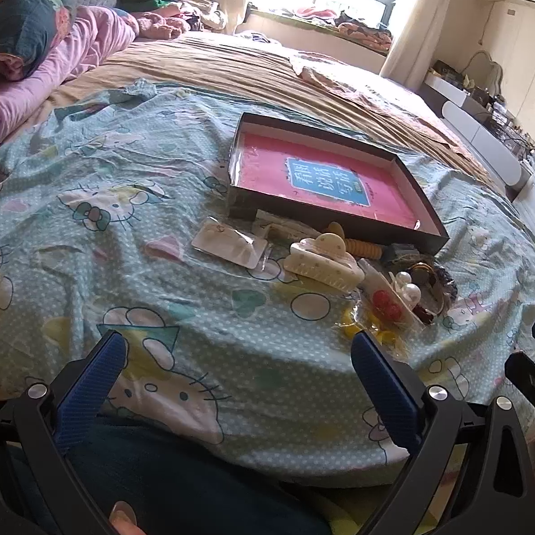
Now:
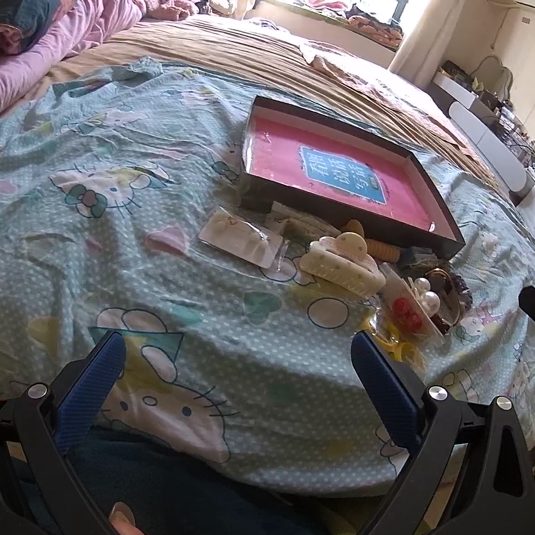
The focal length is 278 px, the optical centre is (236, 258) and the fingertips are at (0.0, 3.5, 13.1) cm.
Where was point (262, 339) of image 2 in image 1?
[248, 330]
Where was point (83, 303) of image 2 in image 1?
[91, 305]
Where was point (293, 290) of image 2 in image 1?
[276, 287]
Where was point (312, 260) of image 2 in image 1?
[294, 260]
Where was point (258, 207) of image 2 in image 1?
[246, 215]
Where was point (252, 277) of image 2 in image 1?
[239, 277]
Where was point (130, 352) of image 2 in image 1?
[133, 344]
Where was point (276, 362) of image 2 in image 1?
[261, 349]
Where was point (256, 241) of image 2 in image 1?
[242, 245]
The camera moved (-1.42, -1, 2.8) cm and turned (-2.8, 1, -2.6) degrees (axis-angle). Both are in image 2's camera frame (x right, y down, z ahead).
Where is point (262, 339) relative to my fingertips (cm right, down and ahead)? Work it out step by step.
Match in image 1: (248, 330)
Lens distortion: small
With the camera's turn undone = (248, 330) rotated by (2.8, -1, 2.6) degrees = (240, 316)
Disparity in y = 316 - 339 = -23 px
Pixels from centre = 316 - 258 = 58 px
Depth = (focal length * move down - pixels from centre * move ahead) / disparity = (278 * (-1) - 58 * 2.8) / (-23) = (-278 - 162.4) / (-23) = -440.4 / (-23) = 19.1 cm
Right of the camera = (x - centre x) * depth / focal length = (262 - 236) * 19.1 / 278 = 1.8 cm
Down from the camera = (y - centre y) * depth / focal length = (339 - 258) * 19.1 / 278 = 5.6 cm
Offset = (right, down, depth) - fingertips = (1.8, 5.6, 19.1) - (0.0, 3.5, 13.1) = (1.8, 2.1, 6.0) cm
Between the fingers? no
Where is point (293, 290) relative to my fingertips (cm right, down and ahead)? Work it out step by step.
Match in image 1: (276, 287)
Lens distortion: small
With the camera's turn undone = (276, 287) rotated by (2.8, -1, 2.6) degrees = (270, 275)
Disparity in x = 270 - 293 = -23 px
Pixels from centre = 270 - 236 = 34 px
Depth = (focal length * move right - pixels from centre * move ahead) / disparity = (278 * (-1.42) - 34 * 2.8) / (-23) = (-394.76 - 95.2) / (-23) = -489.96 / (-23) = 21.3 cm
Right of the camera = (x - centre x) * depth / focal length = (293 - 236) * 21.3 / 278 = 4.4 cm
Down from the camera = (y - centre y) * depth / focal length = (290 - 258) * 21.3 / 278 = 2.5 cm
Offset = (right, down, depth) - fingertips = (4.4, 2.5, 21.3) - (0.0, 3.5, 13.1) = (4.4, -1.0, 8.2) cm
Between the fingers? no
